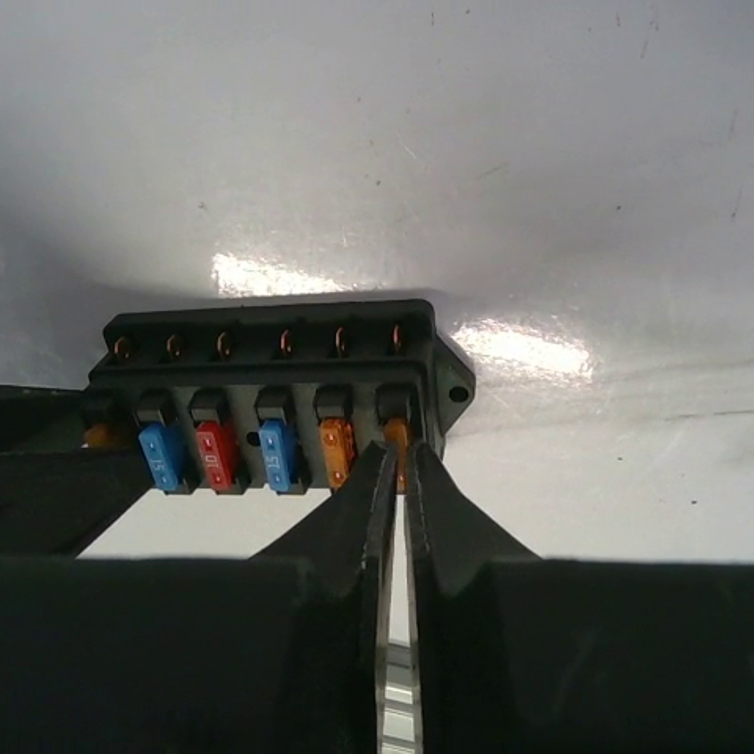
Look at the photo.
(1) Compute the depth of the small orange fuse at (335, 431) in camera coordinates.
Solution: 15 cm.
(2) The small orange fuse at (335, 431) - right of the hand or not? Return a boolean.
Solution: False
